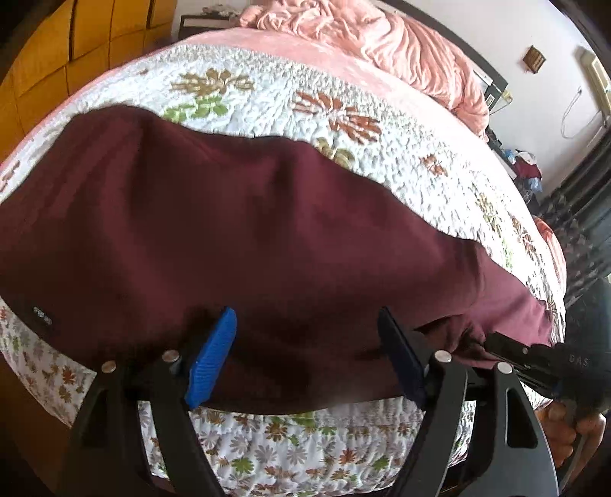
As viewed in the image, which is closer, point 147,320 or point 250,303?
point 147,320

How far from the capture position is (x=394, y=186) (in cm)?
27.4

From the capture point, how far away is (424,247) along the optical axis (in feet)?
0.61

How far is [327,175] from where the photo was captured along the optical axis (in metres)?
0.19

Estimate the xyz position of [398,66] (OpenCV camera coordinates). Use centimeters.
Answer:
(46.1, -93.5, 84.5)

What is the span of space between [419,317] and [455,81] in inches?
57.34

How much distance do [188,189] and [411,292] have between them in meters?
0.17

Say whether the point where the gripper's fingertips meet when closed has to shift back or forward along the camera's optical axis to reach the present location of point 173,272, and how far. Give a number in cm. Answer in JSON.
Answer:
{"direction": "back", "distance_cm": 2.1}

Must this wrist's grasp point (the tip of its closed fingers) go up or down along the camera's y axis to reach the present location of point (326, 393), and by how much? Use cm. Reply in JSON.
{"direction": "down", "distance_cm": 4.5}

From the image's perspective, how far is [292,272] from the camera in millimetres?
137

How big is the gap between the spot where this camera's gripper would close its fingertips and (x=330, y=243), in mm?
49

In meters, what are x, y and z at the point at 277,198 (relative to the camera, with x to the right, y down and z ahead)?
(-0.019, -0.035, 0.150)

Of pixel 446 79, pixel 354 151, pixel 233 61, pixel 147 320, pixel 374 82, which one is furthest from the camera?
pixel 446 79

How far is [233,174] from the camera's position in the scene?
0.467 ft

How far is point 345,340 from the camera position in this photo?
13.3cm

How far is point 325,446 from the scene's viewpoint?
11.2cm

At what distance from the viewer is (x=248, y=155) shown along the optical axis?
160mm

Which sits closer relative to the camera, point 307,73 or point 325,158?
point 325,158

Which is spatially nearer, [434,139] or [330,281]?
[330,281]

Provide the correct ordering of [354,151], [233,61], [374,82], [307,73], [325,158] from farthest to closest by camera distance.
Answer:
[374,82]
[307,73]
[233,61]
[354,151]
[325,158]

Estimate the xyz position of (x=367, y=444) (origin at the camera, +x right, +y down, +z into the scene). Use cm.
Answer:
(4.2, 13.5, 11.9)

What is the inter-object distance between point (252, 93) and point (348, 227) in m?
0.27

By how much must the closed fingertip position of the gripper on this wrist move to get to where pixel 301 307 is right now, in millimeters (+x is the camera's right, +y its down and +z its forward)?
(-3, -2, 2)

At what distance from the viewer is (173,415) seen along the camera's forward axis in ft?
0.14

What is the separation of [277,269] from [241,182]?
0.06 meters

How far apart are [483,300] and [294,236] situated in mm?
200

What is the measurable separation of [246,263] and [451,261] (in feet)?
0.59
